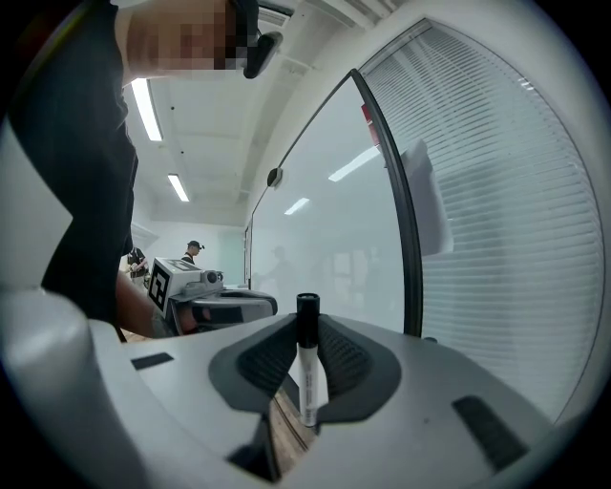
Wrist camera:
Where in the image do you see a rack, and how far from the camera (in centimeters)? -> I can't tell, because I don't see any rack.
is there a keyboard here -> No.
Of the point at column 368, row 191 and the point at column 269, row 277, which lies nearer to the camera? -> The point at column 368, row 191.
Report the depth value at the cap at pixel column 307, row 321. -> Around 10.6 cm.
